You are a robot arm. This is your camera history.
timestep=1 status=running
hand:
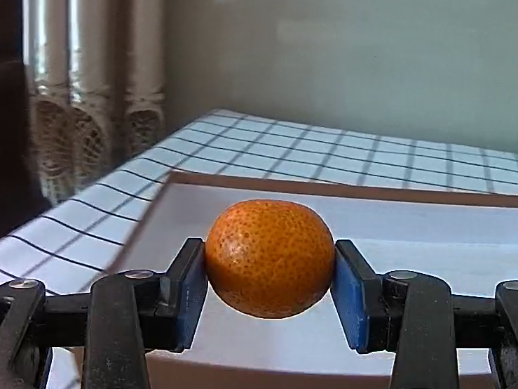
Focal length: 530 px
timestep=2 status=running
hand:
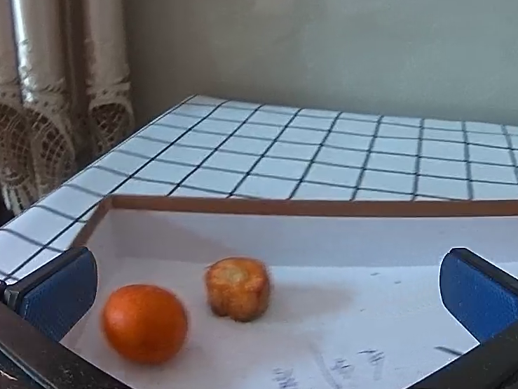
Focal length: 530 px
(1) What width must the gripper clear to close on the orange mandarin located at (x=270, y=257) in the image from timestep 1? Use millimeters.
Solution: 35
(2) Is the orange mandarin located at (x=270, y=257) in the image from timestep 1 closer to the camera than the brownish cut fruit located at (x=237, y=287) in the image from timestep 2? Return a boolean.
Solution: True
